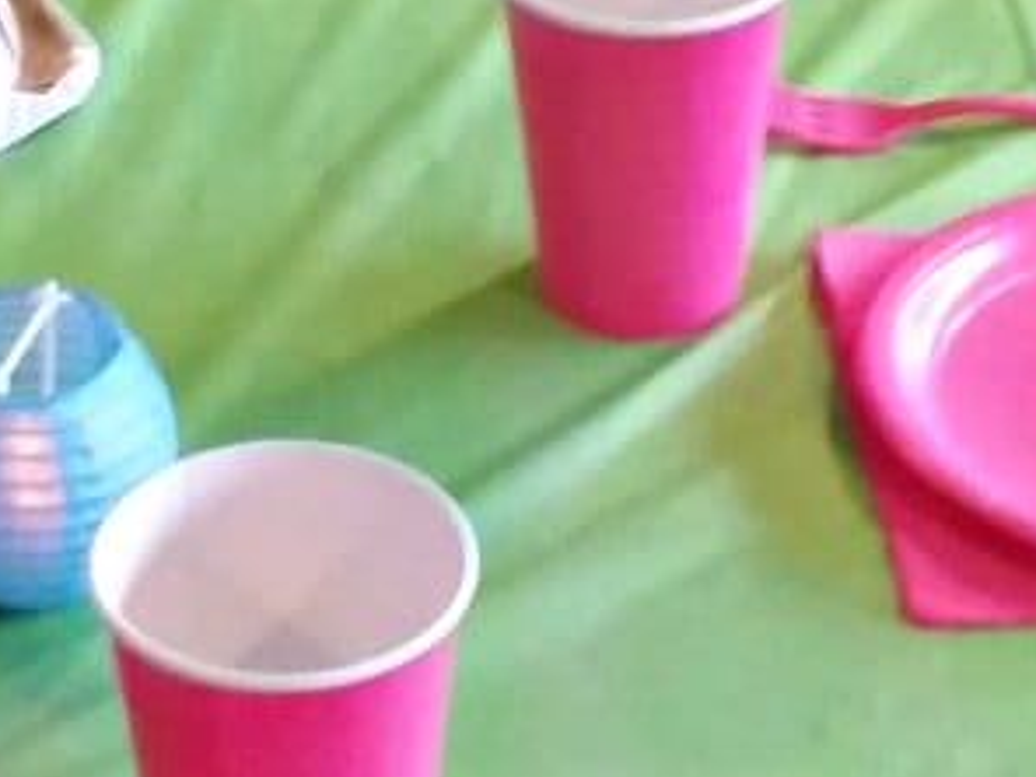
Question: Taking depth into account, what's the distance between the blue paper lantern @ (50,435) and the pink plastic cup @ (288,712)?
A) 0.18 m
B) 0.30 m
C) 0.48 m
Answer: A) 0.18 m

